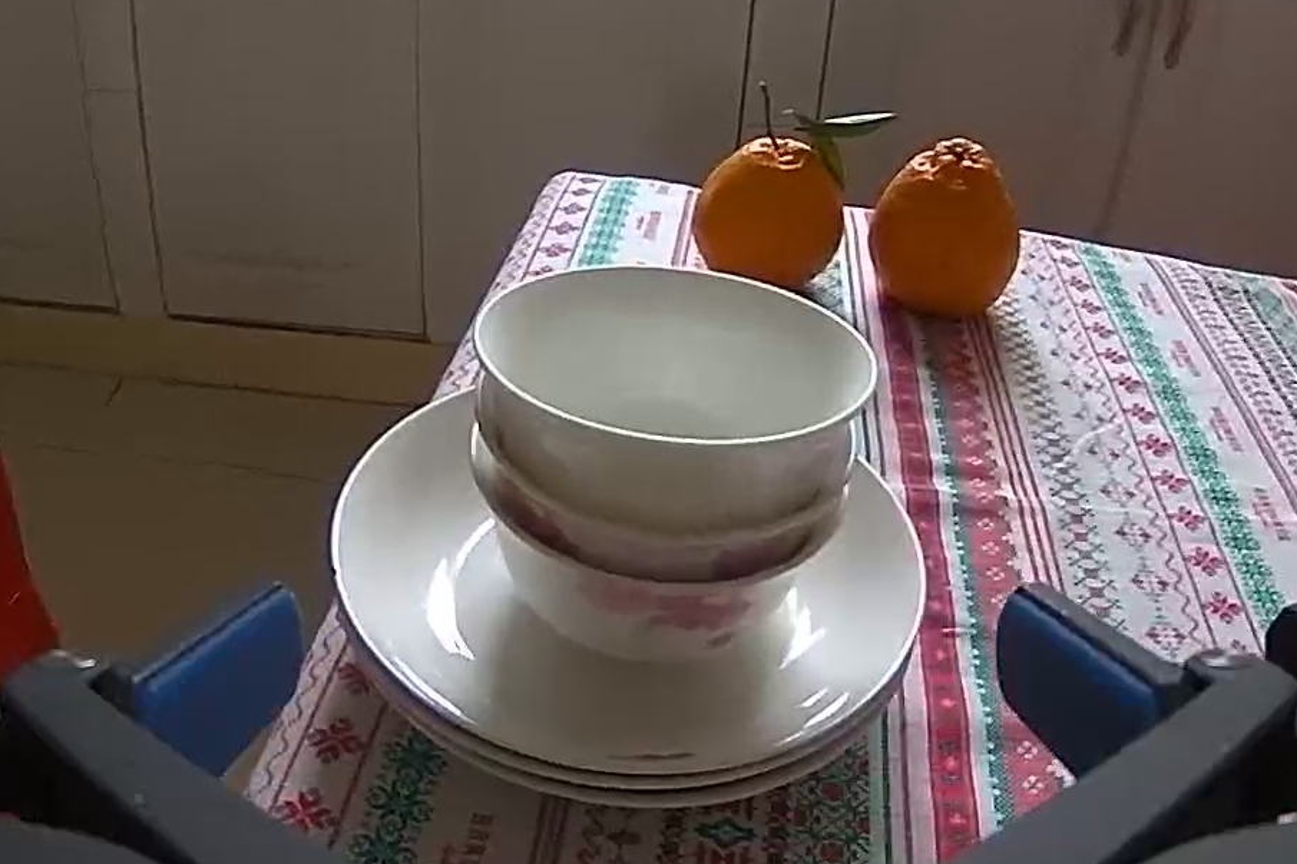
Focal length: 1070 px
### Which object, the small white bowl @ (665,401) or the orange @ (945,234), has more distance to the camera?
orange

### For this image, determine the depth of the white plate @ (427,595). Use cm. Leave out the unit.
31.8

### Does the orange @ (945,234) stretch wider than 4.8 centimeters? (Y/N)
Y

